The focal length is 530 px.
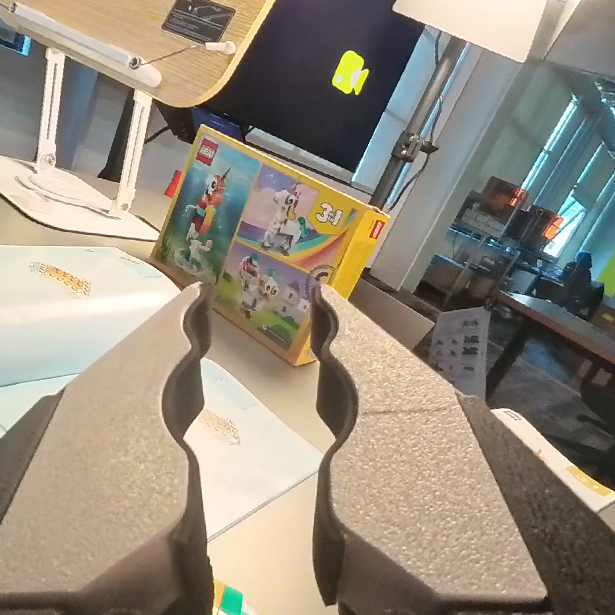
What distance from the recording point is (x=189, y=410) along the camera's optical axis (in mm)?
106

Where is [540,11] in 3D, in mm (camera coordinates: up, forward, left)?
(348, 683, -272)

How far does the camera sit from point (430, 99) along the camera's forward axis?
0.754 m

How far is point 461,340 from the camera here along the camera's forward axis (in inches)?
97.19

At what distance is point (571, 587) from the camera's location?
0.065 meters

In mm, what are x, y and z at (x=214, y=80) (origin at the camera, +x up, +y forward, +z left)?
(203, 491, 87)

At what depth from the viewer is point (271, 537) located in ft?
0.793

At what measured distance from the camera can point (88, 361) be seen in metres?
0.291

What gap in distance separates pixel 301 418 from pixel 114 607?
12.04 inches

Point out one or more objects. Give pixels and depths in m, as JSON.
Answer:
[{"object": "Lego box", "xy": [266, 252], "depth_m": 0.456}, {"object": "open instruction booklet", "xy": [40, 321], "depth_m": 0.268}]

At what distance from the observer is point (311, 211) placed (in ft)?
1.428

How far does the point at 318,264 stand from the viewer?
43.2 centimetres
